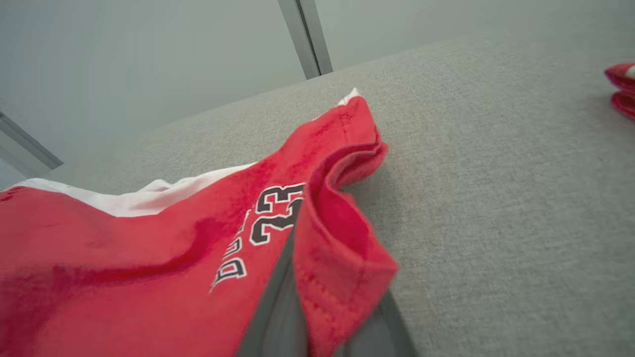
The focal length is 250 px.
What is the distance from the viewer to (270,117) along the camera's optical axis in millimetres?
273

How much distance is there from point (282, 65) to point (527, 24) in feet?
1.627

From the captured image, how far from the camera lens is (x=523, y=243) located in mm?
109

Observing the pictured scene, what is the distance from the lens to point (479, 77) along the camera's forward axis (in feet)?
0.684

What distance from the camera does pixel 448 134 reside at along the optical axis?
169mm

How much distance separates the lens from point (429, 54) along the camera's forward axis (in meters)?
0.277

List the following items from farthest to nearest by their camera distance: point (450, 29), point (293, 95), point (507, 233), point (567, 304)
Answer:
point (450, 29) > point (293, 95) > point (507, 233) > point (567, 304)

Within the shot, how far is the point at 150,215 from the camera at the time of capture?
17.3cm

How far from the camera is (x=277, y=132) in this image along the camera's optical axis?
0.792 feet

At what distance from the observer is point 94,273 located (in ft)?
0.438

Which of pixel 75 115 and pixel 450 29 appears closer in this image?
pixel 450 29

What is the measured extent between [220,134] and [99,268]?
0.180 m

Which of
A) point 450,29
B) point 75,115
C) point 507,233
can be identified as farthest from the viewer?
point 75,115

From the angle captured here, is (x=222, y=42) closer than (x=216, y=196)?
No

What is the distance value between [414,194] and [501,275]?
56 mm

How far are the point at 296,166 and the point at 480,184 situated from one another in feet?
0.340

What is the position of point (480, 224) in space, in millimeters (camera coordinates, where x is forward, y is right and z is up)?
(121, 82, -24)

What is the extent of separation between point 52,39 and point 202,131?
2.179ft

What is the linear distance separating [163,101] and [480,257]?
0.828 m

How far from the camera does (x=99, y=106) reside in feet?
2.348

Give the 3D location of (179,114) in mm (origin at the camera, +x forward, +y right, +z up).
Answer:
(728, -411, 187)

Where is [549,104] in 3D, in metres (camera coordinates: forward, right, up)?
(0.161, 0.159, 0.050)

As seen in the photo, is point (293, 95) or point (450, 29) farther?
point (450, 29)
